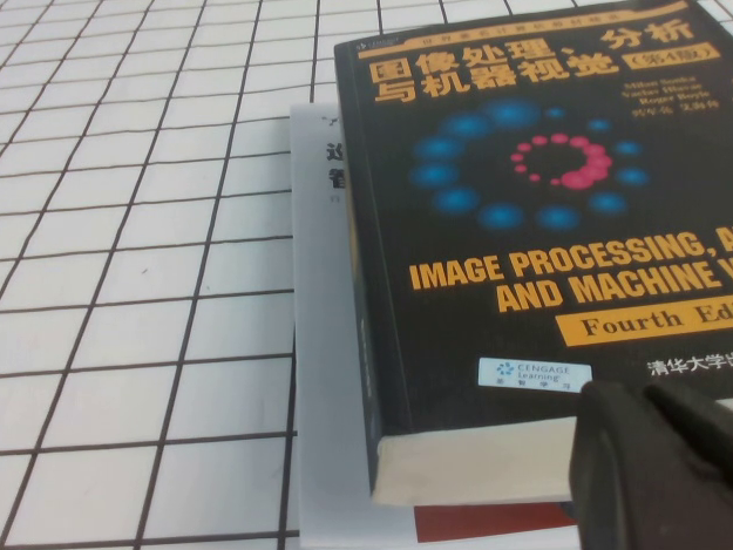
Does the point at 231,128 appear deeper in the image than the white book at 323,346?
yes
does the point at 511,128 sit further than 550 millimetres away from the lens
no
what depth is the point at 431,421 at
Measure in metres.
Estimated at 0.189 metres.
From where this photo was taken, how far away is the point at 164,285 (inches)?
Maybe 13.9 inches.
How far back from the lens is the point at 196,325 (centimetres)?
About 33.1 centimetres from the camera.
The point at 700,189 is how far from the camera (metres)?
0.254 metres or so.
